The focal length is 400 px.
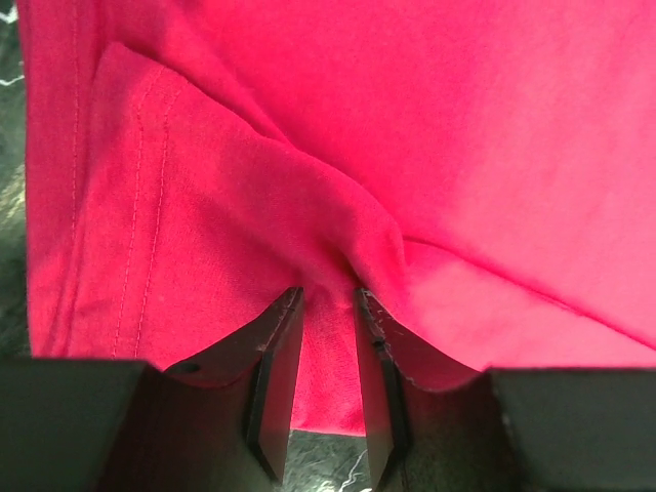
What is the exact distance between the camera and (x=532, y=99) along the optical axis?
0.15m

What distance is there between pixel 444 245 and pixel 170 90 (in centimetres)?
11.2

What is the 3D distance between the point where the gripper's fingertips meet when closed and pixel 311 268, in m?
0.01

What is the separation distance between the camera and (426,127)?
0.463 ft

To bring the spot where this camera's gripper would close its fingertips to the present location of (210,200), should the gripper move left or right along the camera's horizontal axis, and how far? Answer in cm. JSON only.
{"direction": "left", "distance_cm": 3.6}

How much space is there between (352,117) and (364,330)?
0.07 metres

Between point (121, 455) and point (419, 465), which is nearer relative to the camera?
point (121, 455)

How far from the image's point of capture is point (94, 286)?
127 millimetres

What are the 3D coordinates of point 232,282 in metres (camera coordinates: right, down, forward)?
(-0.034, 0.011, 0.141)

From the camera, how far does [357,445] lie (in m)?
0.19

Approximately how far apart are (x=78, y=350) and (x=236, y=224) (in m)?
0.07

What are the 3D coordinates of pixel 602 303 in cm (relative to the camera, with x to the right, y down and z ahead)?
(13.6, 2.7, 19.8)

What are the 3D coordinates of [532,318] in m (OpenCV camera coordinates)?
(0.095, 0.032, 0.186)

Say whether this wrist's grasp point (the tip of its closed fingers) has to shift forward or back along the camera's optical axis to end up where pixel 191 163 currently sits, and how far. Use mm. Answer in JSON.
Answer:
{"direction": "back", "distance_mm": 26}

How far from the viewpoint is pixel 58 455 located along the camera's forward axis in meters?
0.03

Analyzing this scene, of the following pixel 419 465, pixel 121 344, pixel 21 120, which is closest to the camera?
pixel 419 465

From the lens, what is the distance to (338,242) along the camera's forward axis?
0.459 ft

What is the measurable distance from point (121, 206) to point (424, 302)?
117 millimetres

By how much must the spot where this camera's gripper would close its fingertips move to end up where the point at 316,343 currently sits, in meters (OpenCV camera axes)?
(-0.003, 0.018, 0.008)

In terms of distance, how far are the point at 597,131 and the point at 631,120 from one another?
0.02 metres

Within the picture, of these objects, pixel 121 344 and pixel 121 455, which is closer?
pixel 121 455

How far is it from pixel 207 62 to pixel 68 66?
37mm

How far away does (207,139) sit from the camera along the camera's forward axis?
0.12 m

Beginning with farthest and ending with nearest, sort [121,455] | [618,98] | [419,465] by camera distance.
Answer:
[618,98] → [419,465] → [121,455]

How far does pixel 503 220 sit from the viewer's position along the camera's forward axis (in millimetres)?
164

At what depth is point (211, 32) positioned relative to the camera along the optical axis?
114 millimetres

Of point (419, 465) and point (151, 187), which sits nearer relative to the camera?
point (419, 465)
